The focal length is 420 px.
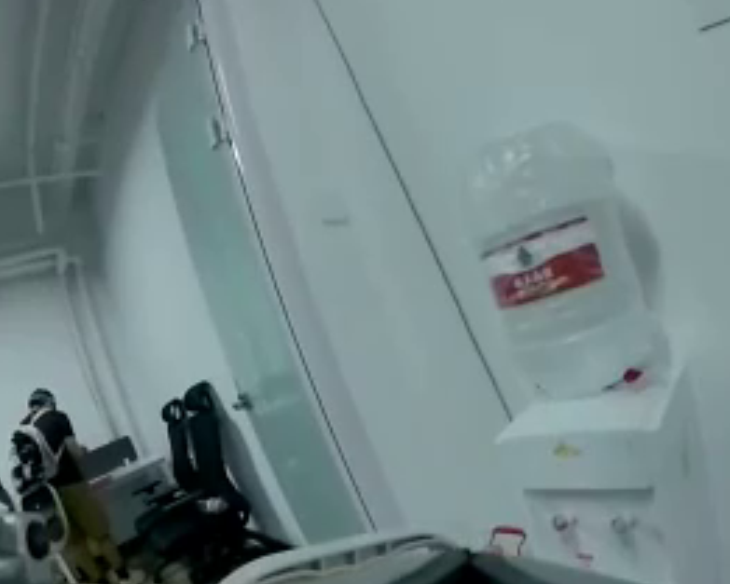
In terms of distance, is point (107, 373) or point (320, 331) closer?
point (320, 331)

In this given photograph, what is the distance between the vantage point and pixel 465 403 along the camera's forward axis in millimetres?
1018

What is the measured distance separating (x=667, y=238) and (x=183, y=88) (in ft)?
4.939

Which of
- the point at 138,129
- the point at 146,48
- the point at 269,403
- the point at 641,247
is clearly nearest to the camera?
the point at 641,247

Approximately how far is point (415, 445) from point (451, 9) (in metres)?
1.067

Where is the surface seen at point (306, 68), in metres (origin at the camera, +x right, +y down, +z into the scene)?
(-0.191, -0.648, 1.222)

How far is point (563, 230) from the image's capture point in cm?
55.7

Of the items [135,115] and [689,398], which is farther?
[135,115]

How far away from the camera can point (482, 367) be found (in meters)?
0.957

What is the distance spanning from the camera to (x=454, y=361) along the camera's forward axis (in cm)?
101.8

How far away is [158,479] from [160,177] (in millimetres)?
2426

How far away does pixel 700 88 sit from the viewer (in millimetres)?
531

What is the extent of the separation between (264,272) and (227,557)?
2224 millimetres

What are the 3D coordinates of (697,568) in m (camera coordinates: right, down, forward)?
(0.562, 0.488, 0.490)

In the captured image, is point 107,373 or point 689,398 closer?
point 689,398

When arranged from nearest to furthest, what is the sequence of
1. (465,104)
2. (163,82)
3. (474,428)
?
(465,104) → (474,428) → (163,82)

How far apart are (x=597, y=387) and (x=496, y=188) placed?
0.353 metres

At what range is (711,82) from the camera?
51.6 cm

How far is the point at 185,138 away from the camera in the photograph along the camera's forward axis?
1468mm

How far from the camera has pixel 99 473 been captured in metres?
3.532

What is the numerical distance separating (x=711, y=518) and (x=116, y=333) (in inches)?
181.81

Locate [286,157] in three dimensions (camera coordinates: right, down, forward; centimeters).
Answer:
(-21.0, -34.9, 113.6)

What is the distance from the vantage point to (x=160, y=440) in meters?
3.630
